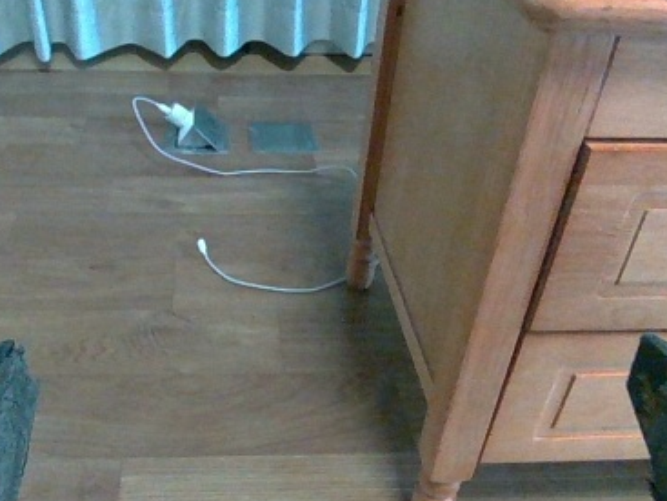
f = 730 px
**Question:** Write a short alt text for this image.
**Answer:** A white cable plugged into a floor outlet runs behind the leg of a wooden cabinet.

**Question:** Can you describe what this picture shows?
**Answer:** A wooden piece of furniture with drawers stands on a wood floor, with a white charging cable plugged into a floor outlet and a light blue curtain at the back.

**Question:** I need to know: is the nightstand at x=469, y=144 over 10 in from the camera? Write 1 for yes and 0 for no.
**Answer:** 1

**Question:** Now determine: the surface at x=49, y=98 or the surface at x=119, y=236, which is farther from the camera?
**Answer:** The surface at x=49, y=98.

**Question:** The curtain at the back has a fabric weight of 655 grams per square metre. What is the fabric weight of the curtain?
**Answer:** The curtain's fabric weight is 655 grams per square metre.

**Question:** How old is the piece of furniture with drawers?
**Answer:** I can't tell its age from the photo.

**Question:** Is the surface at x=151, y=478 nearer the camera than the surface at x=626, y=162, or is it the reverse?
**Answer:** The surface at x=626, y=162.

**Question:** nearer the camera? the surface at x=29, y=287 or the surface at x=177, y=106
**Answer:** The surface at x=29, y=287.

